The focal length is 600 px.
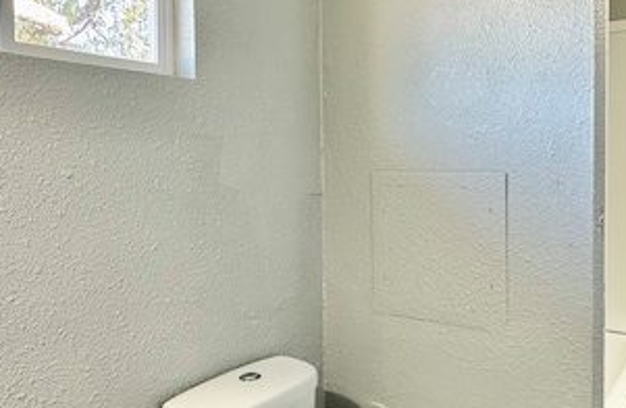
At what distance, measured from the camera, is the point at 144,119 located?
139 centimetres

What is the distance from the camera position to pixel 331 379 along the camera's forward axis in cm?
182

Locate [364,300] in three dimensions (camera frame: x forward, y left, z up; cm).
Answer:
(174, -16, -29)

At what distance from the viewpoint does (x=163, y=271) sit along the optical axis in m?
1.41

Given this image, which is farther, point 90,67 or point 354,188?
point 354,188

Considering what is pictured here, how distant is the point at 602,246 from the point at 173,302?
39.5 inches

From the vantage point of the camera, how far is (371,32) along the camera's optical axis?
68.2 inches

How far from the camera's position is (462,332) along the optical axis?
1.55 metres

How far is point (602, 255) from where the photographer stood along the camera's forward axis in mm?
1336

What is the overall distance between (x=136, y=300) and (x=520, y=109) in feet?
3.29

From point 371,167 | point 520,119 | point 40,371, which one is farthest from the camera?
point 371,167

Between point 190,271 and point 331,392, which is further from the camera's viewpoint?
point 331,392

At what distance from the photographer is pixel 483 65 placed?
59.5 inches

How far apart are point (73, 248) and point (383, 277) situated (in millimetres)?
817

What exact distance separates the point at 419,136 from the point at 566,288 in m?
0.55

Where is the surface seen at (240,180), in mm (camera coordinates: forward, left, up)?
(1583, 179, 55)

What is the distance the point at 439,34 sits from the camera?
1.59 metres

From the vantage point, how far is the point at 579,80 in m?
1.35

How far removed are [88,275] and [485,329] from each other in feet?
3.11

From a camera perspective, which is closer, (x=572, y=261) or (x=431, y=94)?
(x=572, y=261)

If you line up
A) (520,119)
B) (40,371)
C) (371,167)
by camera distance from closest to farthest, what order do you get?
(40,371) < (520,119) < (371,167)

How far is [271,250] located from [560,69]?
863mm

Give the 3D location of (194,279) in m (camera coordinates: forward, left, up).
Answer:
(1.47, 0.28, -0.19)
